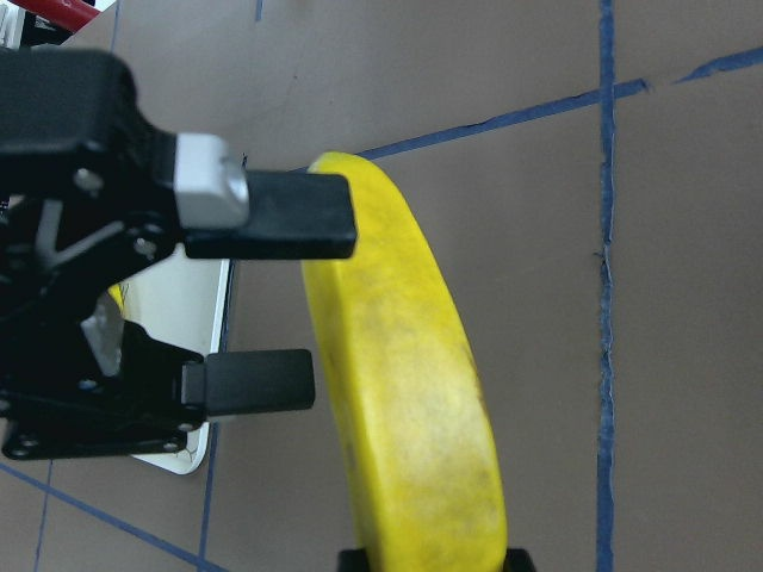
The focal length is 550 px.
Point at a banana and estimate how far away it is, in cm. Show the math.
Position in the image: (396, 352)
Edge pixels: (327, 380), (470, 350)
Apparent size = sqrt((470 - 327)**2 + (380 - 350)**2) = 146 px
Actual size ~ 3.8 cm
Depth = focal length * actual size / apparent size = 550 * 3.8 / 146 = 14.3 cm
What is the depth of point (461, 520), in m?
0.126
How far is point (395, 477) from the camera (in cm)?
12.4
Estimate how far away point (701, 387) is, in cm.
30.9
